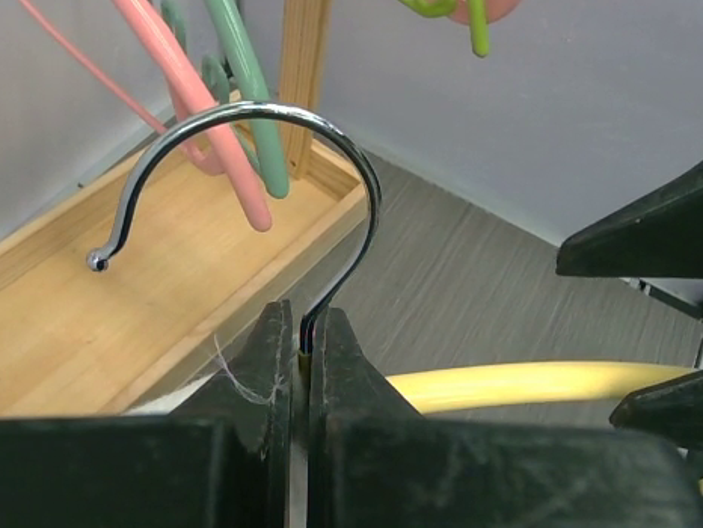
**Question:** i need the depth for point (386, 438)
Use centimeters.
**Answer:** 3.5cm

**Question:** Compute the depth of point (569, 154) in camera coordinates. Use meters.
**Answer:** 0.719m

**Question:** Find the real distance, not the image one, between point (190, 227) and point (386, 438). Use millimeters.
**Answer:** 680mm

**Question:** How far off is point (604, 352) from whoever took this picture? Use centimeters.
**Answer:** 66.8cm

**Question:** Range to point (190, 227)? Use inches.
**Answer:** 27.0in

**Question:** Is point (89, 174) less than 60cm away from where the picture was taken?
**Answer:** no

